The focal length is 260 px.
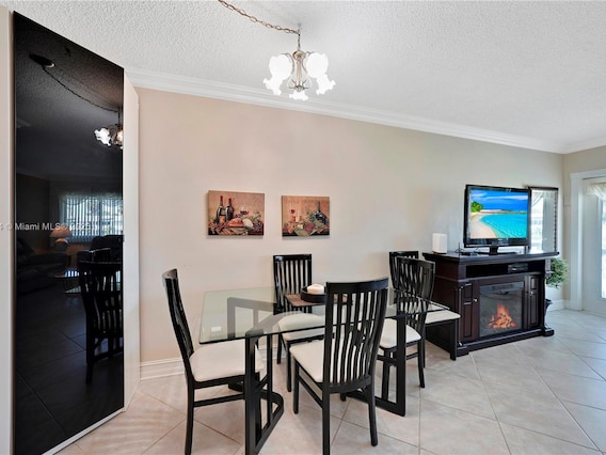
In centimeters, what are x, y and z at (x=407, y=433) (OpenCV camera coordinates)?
(69, 137, 173)

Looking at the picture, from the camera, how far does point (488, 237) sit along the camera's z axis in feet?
10.9

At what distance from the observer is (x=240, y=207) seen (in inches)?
100

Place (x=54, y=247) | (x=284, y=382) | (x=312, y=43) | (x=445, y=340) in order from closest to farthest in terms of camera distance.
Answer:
(x=54, y=247) < (x=312, y=43) < (x=284, y=382) < (x=445, y=340)

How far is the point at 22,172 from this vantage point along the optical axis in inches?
53.5

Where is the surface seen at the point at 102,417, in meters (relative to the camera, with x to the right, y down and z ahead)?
(-1.40, 1.32, 1.74)

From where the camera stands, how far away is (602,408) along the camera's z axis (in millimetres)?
2010

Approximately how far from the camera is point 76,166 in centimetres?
159

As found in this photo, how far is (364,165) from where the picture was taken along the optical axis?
3.08m

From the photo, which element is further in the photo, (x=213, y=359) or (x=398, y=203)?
(x=398, y=203)

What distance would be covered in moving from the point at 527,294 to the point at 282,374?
322 centimetres

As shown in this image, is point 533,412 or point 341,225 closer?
point 533,412

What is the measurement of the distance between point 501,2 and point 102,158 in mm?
2724

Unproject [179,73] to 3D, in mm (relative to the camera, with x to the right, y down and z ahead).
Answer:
(-1111, -1384, 2266)

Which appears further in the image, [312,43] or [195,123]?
[195,123]

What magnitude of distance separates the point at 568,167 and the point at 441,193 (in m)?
2.68

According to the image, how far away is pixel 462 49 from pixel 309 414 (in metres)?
2.97

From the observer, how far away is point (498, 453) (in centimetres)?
158

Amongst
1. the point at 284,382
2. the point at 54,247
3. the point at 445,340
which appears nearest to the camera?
the point at 54,247

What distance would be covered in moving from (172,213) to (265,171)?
0.99m

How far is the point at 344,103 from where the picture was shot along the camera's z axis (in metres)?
2.86

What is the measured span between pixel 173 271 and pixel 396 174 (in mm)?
2712

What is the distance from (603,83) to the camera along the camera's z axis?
8.10 feet
